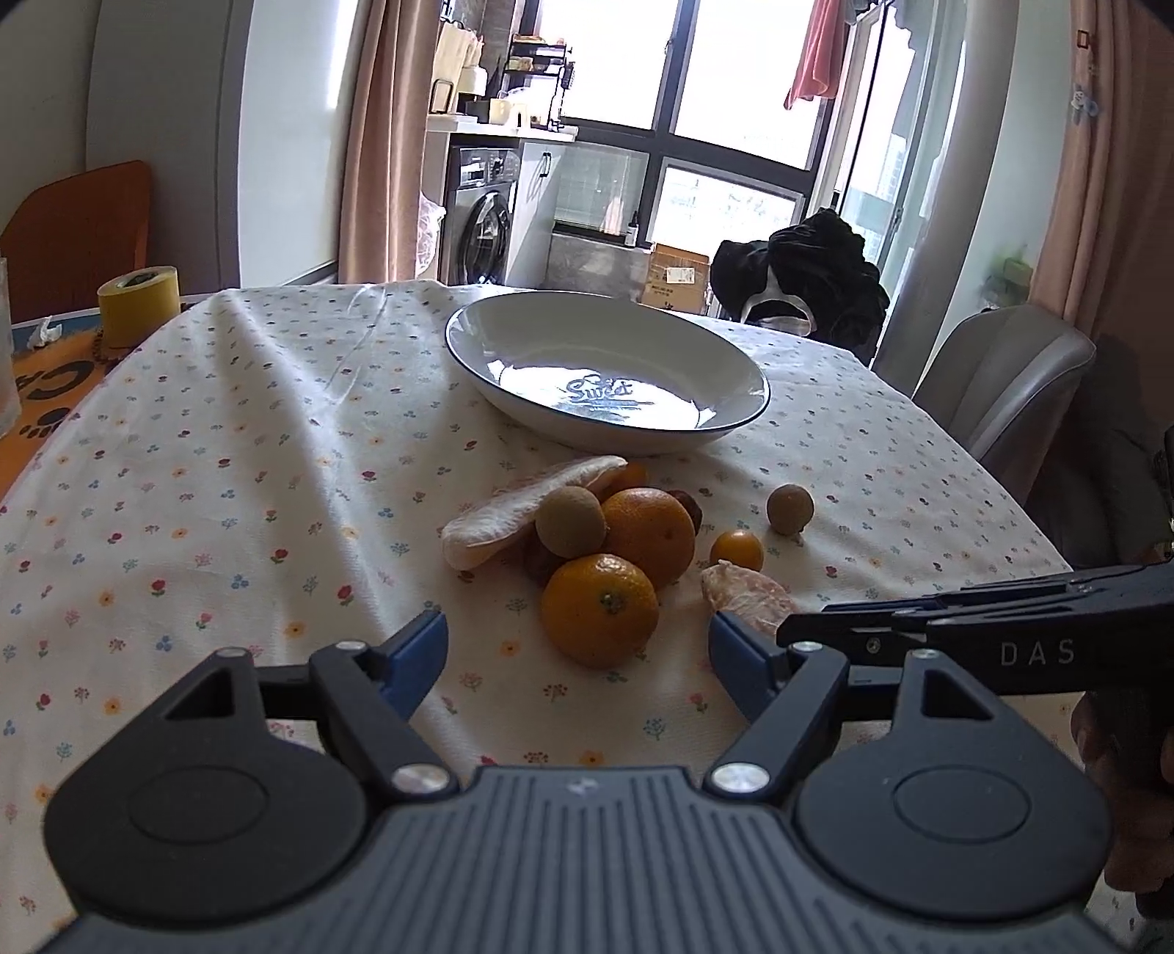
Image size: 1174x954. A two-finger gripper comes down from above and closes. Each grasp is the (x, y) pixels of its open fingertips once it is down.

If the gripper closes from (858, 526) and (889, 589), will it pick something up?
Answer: No

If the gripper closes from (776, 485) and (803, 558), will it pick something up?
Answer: Yes

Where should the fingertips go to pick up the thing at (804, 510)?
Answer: [[743, 514], [823, 516]]

